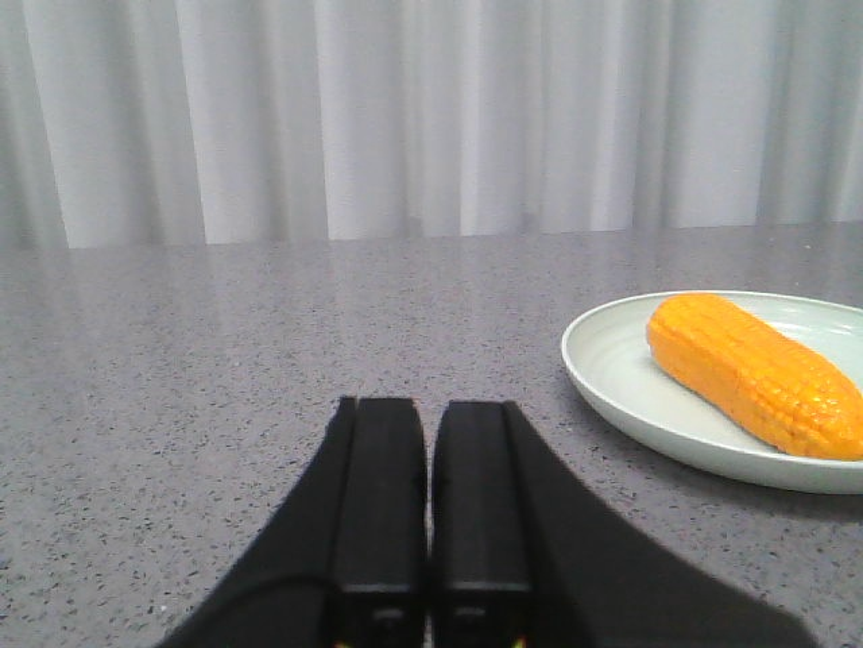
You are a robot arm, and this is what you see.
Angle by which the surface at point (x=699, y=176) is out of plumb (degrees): 2°
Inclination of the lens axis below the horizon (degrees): 21°
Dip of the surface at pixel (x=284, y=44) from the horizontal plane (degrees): 88°
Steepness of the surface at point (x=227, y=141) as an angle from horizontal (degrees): 85°
